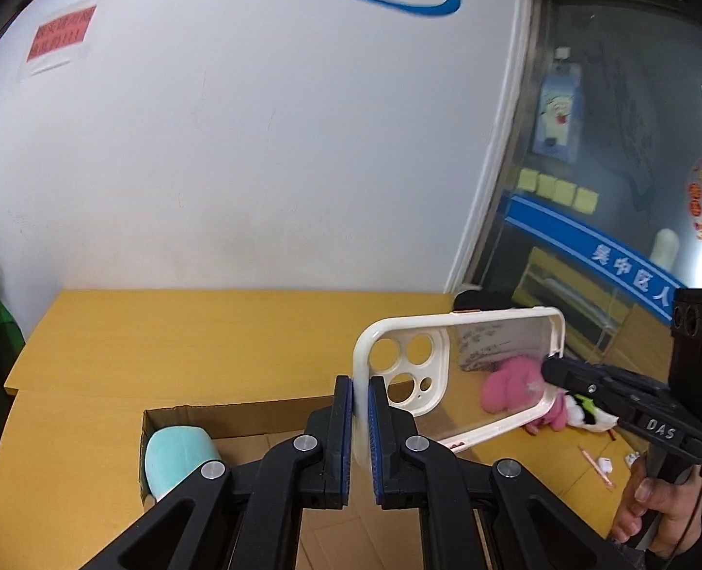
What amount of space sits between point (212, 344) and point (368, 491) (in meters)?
0.427

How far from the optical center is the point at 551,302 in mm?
831

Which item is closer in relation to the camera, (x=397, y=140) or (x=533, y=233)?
(x=397, y=140)

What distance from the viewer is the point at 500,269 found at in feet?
3.406

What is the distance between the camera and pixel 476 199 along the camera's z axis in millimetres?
974

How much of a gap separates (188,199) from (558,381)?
785 mm

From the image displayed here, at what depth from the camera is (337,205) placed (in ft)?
2.658

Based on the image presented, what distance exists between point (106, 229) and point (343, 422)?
831 mm

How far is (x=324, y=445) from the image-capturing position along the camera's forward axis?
78 millimetres

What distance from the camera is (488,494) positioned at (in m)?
0.057

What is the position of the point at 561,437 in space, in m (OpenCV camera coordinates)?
(0.486, 0.343, 0.498)

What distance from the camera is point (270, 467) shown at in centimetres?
6.3

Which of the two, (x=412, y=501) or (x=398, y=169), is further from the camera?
(x=398, y=169)

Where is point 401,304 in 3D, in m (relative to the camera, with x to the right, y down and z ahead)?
(0.158, 0.060, 0.936)

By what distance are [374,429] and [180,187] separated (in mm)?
748

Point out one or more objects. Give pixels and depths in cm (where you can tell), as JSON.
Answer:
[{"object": "yellow table", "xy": [191, 330], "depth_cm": 59.9}, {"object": "pencil", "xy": [596, 466]}, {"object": "open cardboard box", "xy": [245, 416], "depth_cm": 36.5}, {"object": "teal plush", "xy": [180, 459], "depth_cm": 23.7}]

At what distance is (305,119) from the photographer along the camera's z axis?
665 mm

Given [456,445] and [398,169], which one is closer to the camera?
[456,445]
